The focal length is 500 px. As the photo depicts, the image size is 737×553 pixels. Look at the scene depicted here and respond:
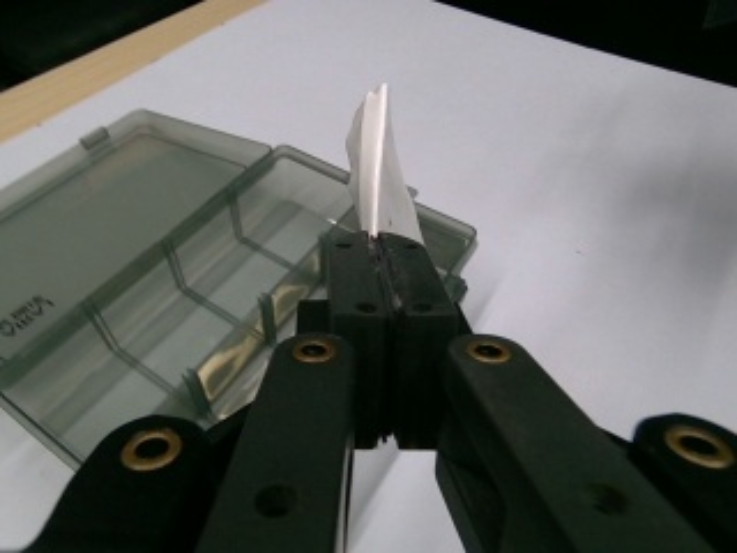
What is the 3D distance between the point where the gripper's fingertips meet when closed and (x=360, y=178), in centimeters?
2.8

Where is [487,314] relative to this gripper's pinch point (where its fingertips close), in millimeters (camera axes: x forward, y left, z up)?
(171, -62, -19)

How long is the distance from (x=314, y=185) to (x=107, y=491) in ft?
0.870

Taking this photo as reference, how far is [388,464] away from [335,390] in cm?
17.4

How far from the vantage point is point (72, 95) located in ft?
1.367

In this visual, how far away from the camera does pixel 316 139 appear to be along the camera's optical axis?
372 millimetres

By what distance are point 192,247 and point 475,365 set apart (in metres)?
0.236

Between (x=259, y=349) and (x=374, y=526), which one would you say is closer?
(x=374, y=526)

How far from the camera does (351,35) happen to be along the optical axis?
0.480 meters

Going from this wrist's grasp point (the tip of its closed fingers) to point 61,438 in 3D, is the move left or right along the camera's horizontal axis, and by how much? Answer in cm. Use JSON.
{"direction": "left", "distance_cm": 13.1}

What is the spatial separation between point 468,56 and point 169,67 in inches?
10.64

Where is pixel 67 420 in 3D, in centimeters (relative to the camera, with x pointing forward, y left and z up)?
(22.1, 13.8, -6.6)

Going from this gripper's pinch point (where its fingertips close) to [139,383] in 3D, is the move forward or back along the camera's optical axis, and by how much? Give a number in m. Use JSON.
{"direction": "forward", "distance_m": 0.124}

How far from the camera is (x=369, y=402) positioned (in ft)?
0.269

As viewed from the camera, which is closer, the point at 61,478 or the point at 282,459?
the point at 282,459

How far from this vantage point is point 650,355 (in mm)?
275

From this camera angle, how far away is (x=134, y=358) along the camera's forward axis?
0.802 ft

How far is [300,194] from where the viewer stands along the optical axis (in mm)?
319

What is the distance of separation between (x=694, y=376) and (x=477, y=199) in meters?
0.161

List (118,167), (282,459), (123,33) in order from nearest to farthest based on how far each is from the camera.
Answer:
(282,459), (118,167), (123,33)

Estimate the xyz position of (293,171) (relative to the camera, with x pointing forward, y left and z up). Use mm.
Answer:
(306, 46, 65)

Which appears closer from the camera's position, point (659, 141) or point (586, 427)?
point (586, 427)

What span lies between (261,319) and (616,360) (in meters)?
0.186

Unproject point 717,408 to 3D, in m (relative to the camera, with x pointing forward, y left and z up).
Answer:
(0.258, -0.174, -0.066)

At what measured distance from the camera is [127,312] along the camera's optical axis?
0.251 metres

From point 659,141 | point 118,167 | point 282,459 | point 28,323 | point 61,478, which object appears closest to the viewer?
point 282,459

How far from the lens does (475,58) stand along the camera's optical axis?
1.535 ft
